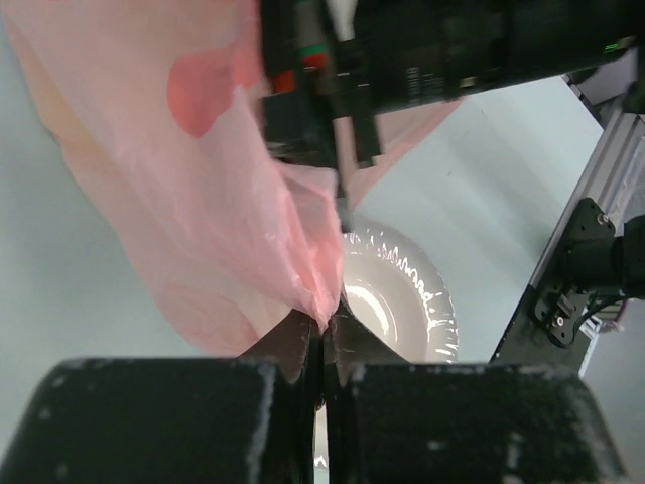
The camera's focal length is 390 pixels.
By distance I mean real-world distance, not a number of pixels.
How far is the spot at (293, 109) to the spot at (419, 402)? 0.119 m.
How far is the spot at (54, 100) to the spot at (575, 152)? 0.611 m.
How far is the spot at (531, 356) to the spot at (299, 46)? 0.448 m.
What distance separates the spot at (293, 109) from the camera? 0.134 m.
What depth would a depth sensor at the camera report for the spot at (285, 348)? 0.087 m.
Need the farther of the spot at (419, 402) and the spot at (575, 152) from the camera. The spot at (575, 152).
Tell me: the spot at (531, 356) or the spot at (299, 46), which is nearer the camera? The spot at (299, 46).
